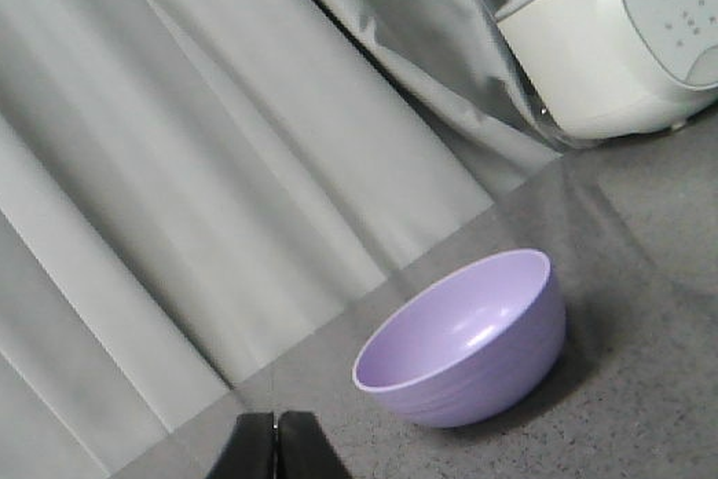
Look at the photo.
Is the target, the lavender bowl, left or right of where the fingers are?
right

